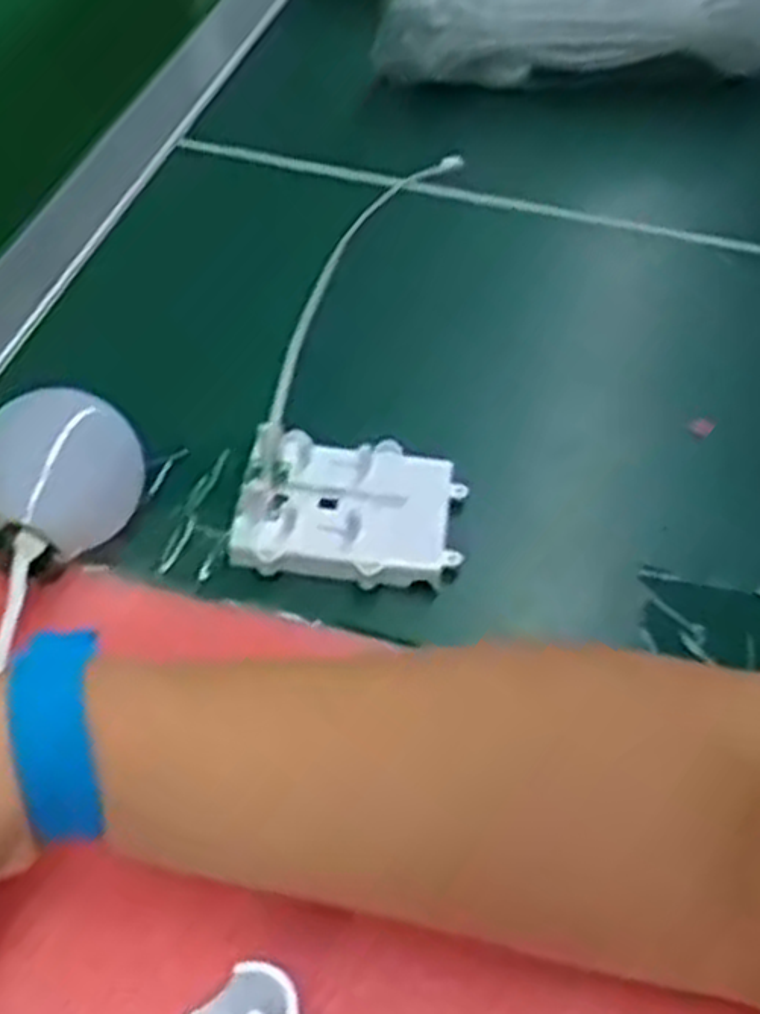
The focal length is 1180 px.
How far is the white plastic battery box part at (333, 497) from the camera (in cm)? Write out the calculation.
Edge pixels: (229, 530), (463, 557)
Actual size ≈ 9.2 cm
Apparent size = √((463 − 229)² + (557 − 530)²) = 236 px
Depth = focal length × actual size ÷ apparent size = 1180 × 9.2 ÷ 236 = 46.0 cm
